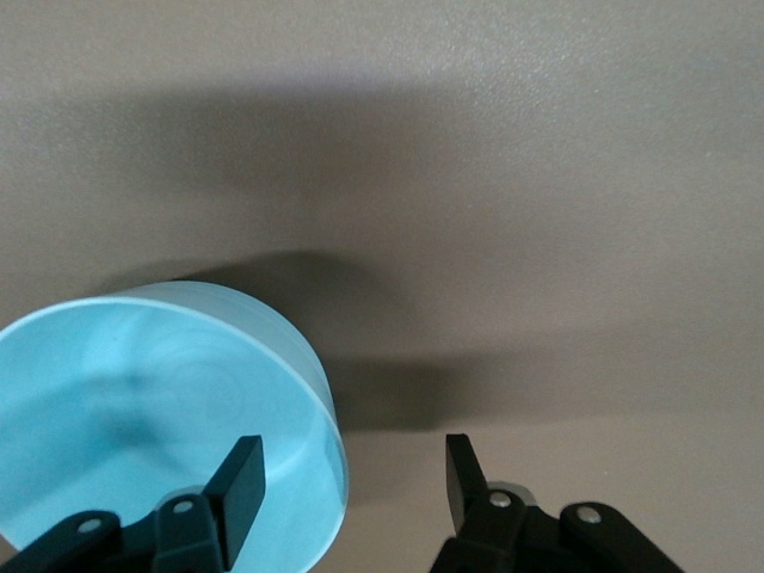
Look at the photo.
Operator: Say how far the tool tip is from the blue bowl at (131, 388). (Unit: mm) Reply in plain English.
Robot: approx 95 mm
